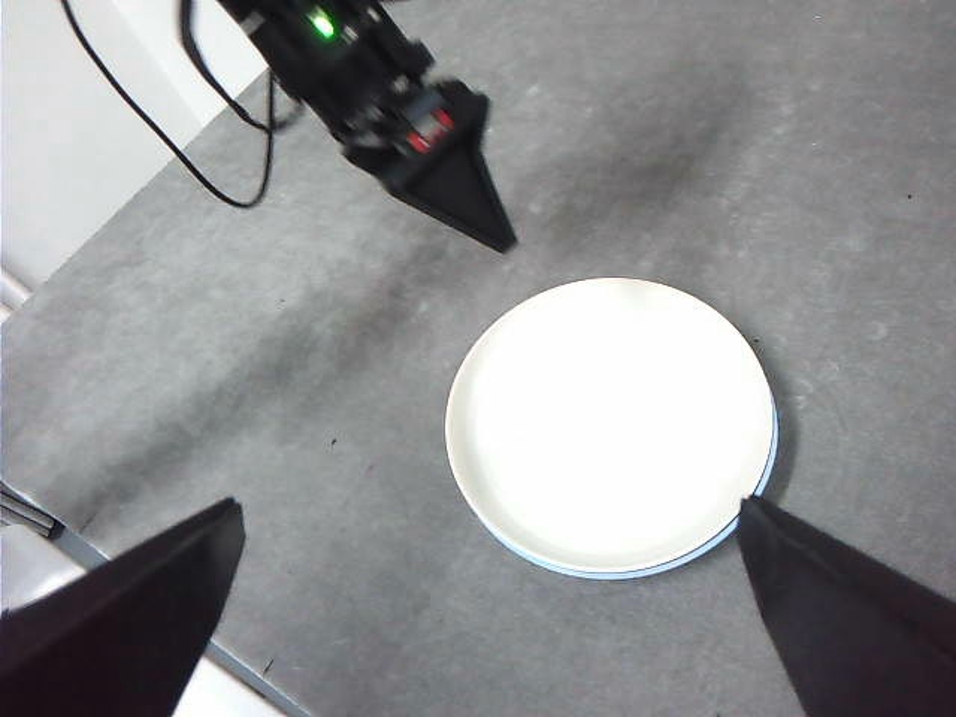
Input: The white plate: how wide?
Output: 19.9 cm
